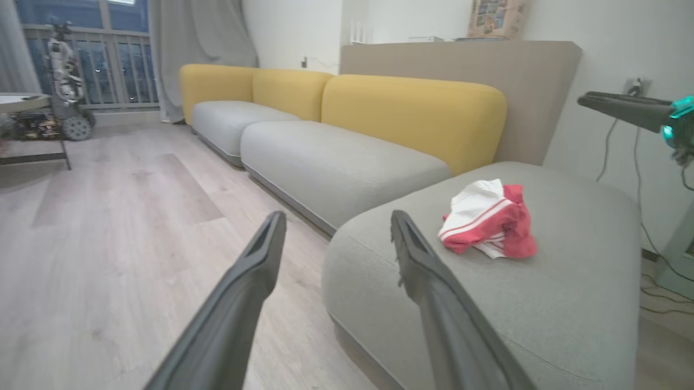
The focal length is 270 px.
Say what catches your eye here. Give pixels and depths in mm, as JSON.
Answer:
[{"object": "seat", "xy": [569, 303], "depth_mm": 405}]

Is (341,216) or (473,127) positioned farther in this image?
(473,127)

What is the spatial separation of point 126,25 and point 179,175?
2335 millimetres

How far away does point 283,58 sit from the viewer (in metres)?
2.691

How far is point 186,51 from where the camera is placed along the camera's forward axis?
2.813m

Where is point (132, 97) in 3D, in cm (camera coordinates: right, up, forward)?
(-236.4, 98.7, 288.6)

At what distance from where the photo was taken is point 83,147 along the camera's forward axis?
200.1 cm

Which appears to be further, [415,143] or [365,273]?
[415,143]

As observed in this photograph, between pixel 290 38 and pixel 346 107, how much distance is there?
1327mm

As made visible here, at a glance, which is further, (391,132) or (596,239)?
(391,132)

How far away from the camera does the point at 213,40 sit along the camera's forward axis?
2.881 metres

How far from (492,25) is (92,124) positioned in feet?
11.159

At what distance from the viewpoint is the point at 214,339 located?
2.40 inches

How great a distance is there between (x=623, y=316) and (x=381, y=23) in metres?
2.207

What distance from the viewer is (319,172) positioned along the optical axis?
1.066 meters

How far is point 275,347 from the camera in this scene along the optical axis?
0.672 meters

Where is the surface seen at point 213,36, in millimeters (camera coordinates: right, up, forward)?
(-1437, 1648, 2874)

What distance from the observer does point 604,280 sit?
46.2cm
